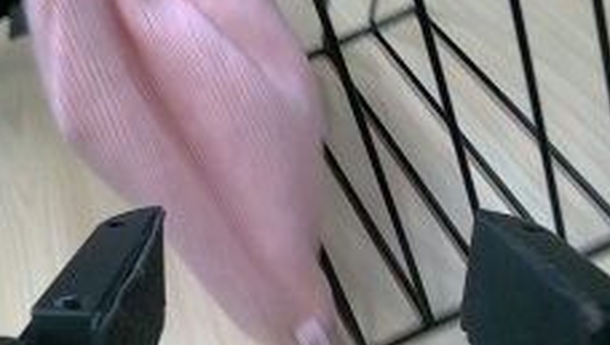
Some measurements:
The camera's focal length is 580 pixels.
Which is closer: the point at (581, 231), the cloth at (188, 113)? The cloth at (188, 113)
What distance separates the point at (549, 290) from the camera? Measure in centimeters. 8.0 cm
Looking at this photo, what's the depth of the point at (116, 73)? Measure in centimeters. 15.0 cm
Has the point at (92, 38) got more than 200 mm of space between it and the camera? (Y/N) N
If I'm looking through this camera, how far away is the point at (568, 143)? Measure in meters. 0.299 m
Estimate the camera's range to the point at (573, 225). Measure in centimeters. 27.0 cm
